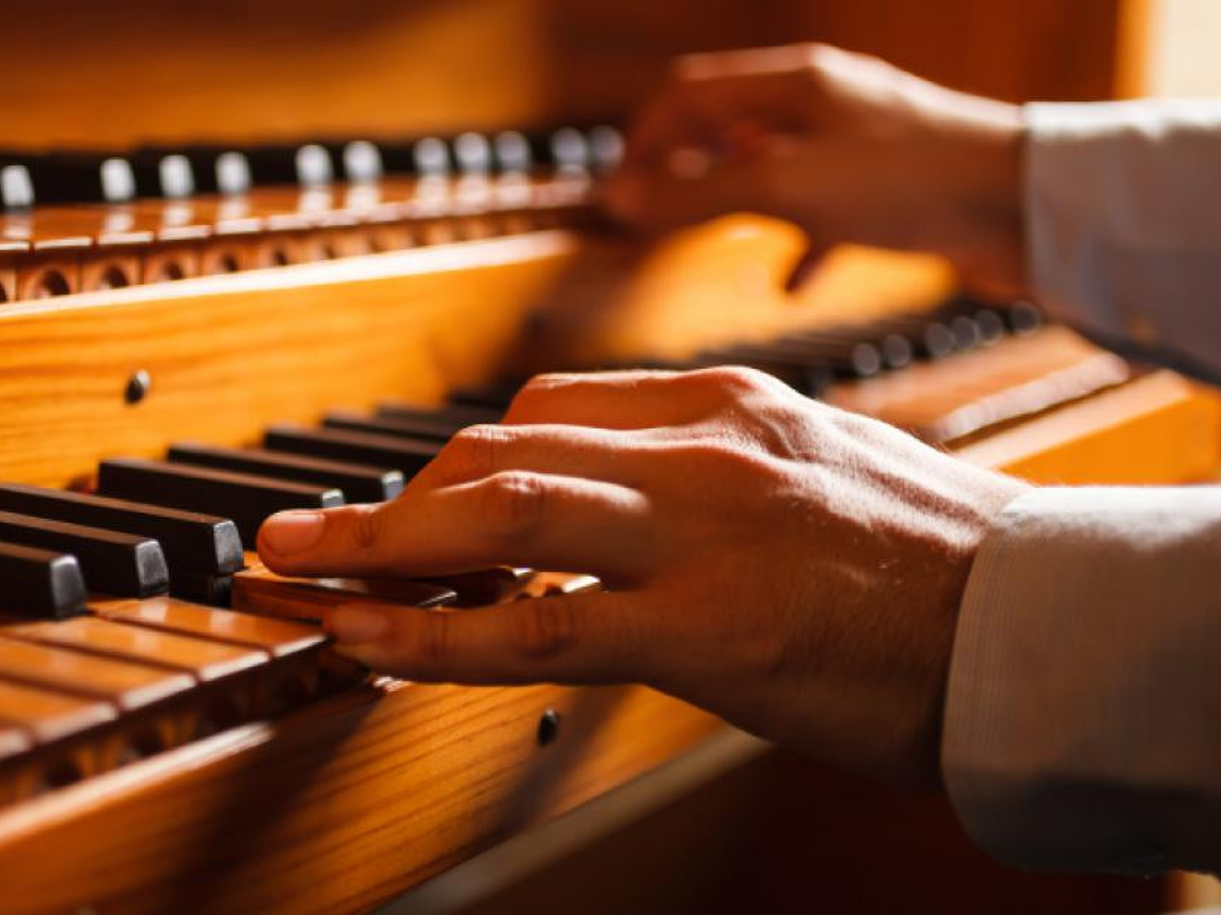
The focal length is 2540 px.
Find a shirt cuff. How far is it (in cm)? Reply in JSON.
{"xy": [1109, 673], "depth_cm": 61.6}
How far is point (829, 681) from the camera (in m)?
0.613
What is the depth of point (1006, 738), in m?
0.621
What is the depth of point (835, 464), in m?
0.627
